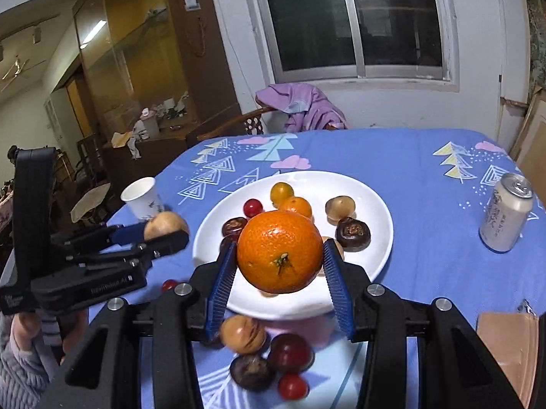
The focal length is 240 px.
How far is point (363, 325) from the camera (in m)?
0.067
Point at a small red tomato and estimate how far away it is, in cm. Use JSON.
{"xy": [293, 386], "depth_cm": 14.3}
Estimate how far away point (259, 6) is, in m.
1.181
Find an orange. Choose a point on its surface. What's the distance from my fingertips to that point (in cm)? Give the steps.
Where the fingertips would meet: pixel (283, 250), depth ≈ 12.9 cm
Orange: pixel (280, 244), depth ≈ 11.0 cm
Ahead = object depth - fingertip depth = 11.0 - 12.9 = -1.9 cm
Right of the fingertips ≈ -0.1 cm
Down from the fingertips ≈ -0.8 cm
Straight-line distance = √(ahead² + right² + down²) = √((-1.9)² + (-0.1)² + (-0.8)²) = 2.1 cm
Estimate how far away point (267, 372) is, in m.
0.163
